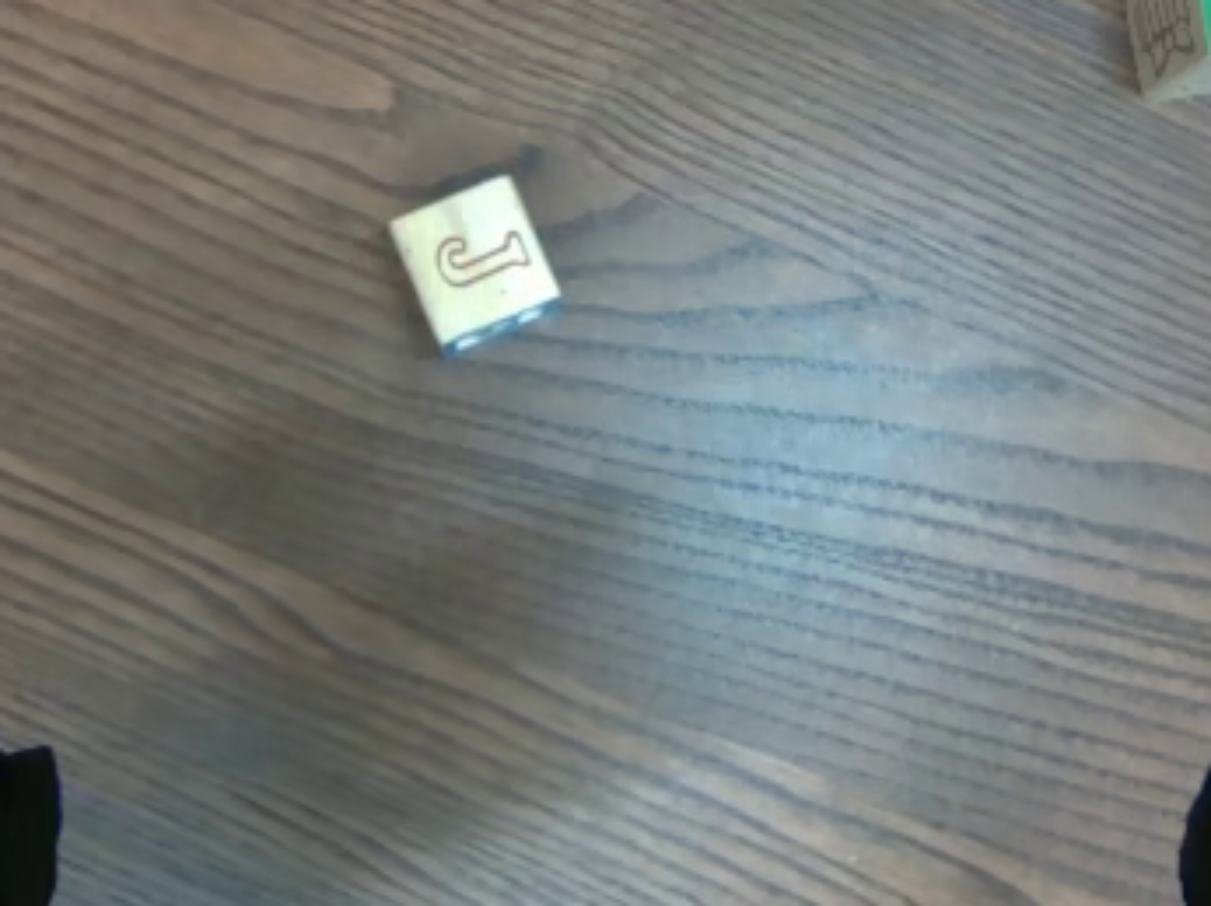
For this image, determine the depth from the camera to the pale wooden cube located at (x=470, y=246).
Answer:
The z-distance from the camera to the pale wooden cube located at (x=470, y=246) is 0.256 m.
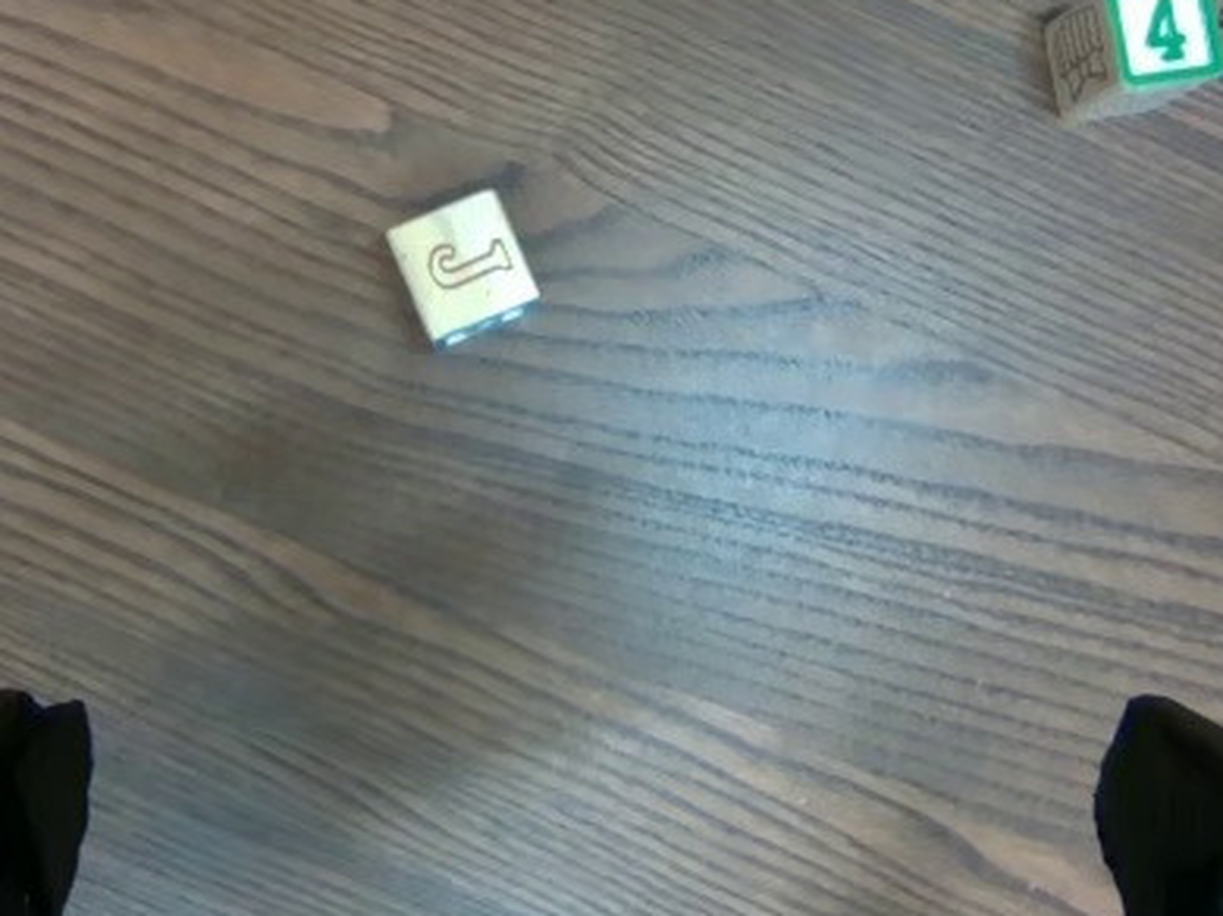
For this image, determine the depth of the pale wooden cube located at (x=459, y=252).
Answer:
The z-distance from the camera to the pale wooden cube located at (x=459, y=252) is 0.256 m.
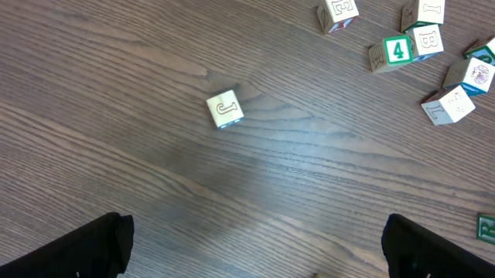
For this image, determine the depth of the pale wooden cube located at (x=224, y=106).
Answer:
The z-distance from the camera to the pale wooden cube located at (x=224, y=106) is 0.256 m.
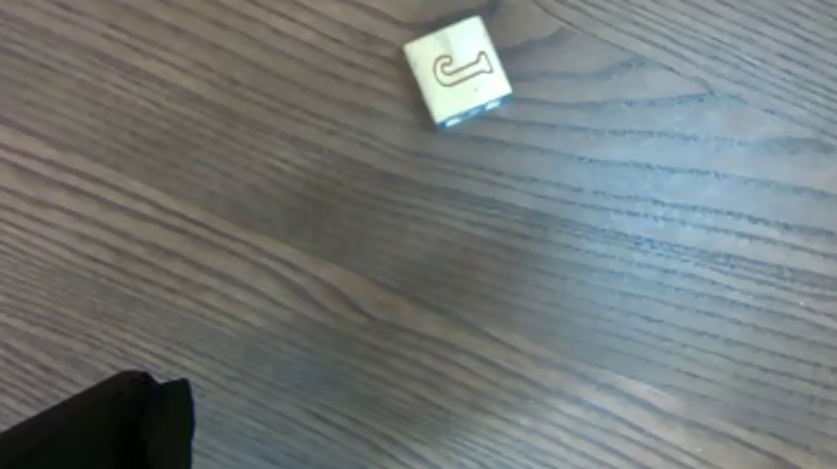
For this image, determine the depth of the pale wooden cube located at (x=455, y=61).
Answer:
The z-distance from the camera to the pale wooden cube located at (x=455, y=61) is 0.256 m.
